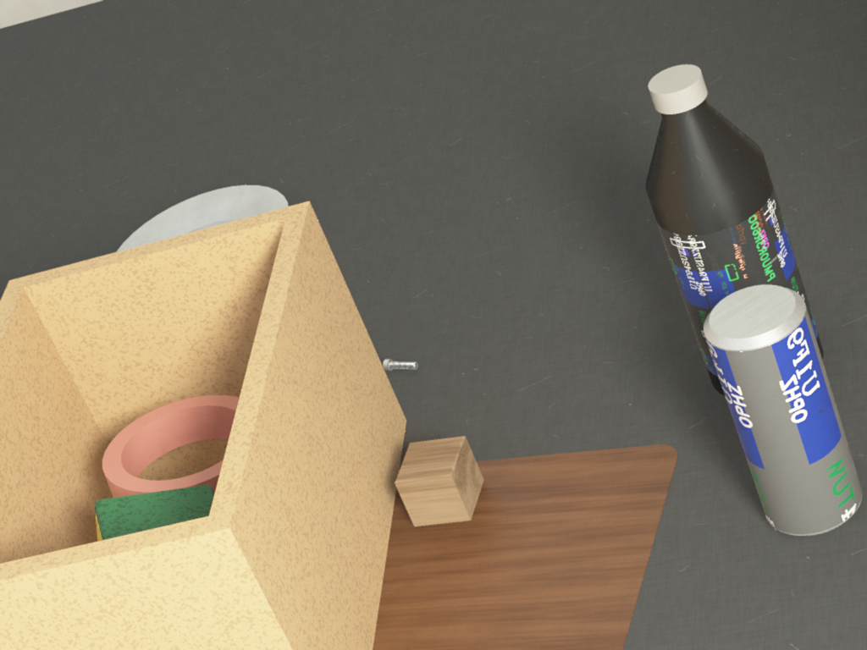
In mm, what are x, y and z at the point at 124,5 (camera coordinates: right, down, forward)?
(-307, -317, 2118)

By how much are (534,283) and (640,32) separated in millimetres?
334

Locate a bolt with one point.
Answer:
[399, 365]

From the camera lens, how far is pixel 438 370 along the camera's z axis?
1390 mm

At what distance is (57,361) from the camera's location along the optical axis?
1324 millimetres

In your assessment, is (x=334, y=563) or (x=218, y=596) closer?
(x=218, y=596)

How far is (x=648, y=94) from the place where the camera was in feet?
5.242

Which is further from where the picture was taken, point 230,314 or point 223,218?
point 223,218

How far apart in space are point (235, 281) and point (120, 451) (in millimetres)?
124

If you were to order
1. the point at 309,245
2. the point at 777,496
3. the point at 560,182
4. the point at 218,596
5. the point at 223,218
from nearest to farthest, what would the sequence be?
the point at 218,596, the point at 777,496, the point at 309,245, the point at 560,182, the point at 223,218

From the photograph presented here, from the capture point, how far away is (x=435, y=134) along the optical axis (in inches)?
65.44

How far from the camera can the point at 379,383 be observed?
1317mm

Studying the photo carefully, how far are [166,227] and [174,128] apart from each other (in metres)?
0.196

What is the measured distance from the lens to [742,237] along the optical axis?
3.895 feet

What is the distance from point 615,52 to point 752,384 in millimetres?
641

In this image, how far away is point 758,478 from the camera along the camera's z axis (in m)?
1.127

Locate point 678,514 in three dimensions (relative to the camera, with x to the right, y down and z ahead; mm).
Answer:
(136, 105, 1189)

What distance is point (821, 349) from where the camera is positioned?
1.260 meters

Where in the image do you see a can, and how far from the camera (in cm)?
(783, 409), 108.6 cm
